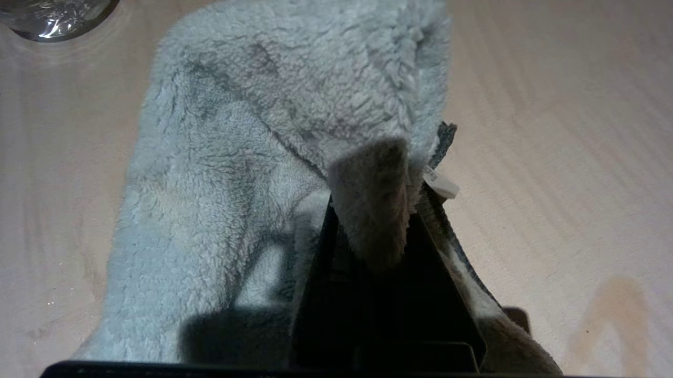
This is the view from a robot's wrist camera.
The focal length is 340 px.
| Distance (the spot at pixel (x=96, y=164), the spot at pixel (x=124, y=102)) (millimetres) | 33 |
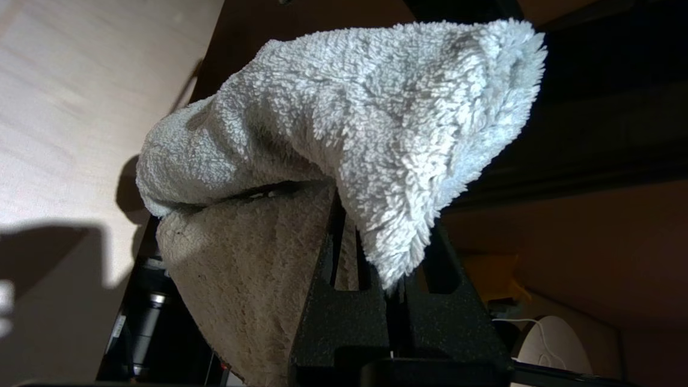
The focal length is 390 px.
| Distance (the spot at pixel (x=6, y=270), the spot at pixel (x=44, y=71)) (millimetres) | 168 |
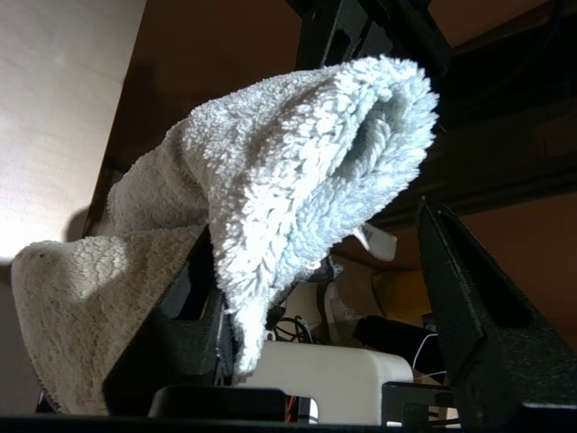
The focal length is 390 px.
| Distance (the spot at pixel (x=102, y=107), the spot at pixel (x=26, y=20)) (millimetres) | 98 |
